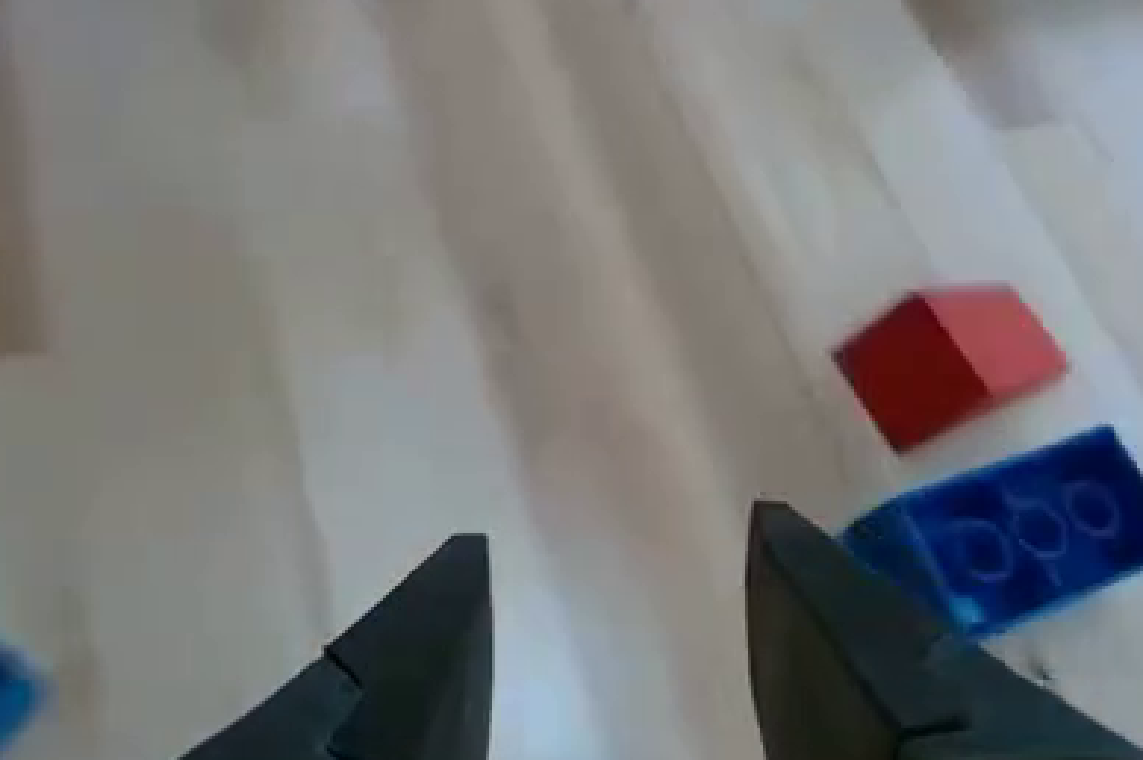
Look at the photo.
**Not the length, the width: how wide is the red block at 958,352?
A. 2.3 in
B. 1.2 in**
B

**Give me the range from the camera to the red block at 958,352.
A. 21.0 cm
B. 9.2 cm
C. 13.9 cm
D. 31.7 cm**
A

